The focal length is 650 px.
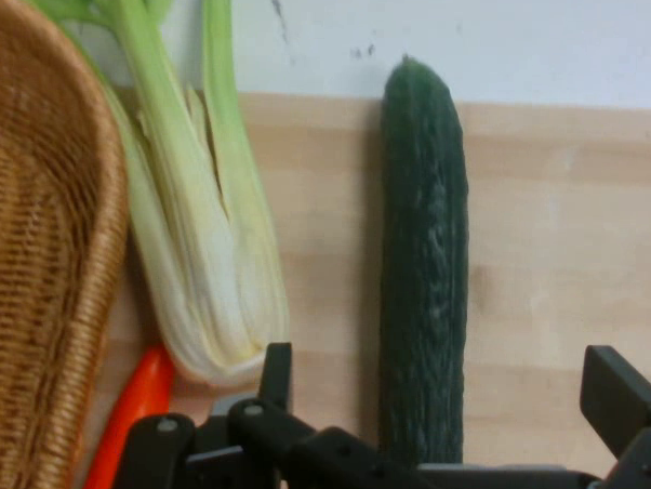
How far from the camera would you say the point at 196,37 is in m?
0.36

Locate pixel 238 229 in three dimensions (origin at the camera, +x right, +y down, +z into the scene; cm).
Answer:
(-3.8, -0.6, 28.4)

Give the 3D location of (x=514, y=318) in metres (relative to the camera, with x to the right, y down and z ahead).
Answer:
(0.087, 0.034, 0.301)

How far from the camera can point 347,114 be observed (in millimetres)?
338

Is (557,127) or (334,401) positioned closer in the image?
(334,401)

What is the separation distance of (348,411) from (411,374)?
0.04 m

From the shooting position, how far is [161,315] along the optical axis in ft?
0.90

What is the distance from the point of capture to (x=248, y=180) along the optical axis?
30.1 centimetres

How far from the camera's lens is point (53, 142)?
327mm

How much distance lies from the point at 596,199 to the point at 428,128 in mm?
94

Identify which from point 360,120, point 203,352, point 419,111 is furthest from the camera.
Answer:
point 360,120

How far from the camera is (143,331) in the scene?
302 mm

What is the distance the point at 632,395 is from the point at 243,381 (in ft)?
0.54

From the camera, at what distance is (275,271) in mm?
284

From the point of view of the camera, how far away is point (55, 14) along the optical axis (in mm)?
361

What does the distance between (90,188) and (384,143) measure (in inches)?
5.52

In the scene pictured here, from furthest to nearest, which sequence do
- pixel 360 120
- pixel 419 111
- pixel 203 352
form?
pixel 360 120 > pixel 419 111 > pixel 203 352

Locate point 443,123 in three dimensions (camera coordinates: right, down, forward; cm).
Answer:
(5.4, -5.5, 29.8)

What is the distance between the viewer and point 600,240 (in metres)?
0.31

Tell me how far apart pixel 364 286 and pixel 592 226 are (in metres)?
0.11

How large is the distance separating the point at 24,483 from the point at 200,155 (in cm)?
15.8

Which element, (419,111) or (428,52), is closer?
(419,111)
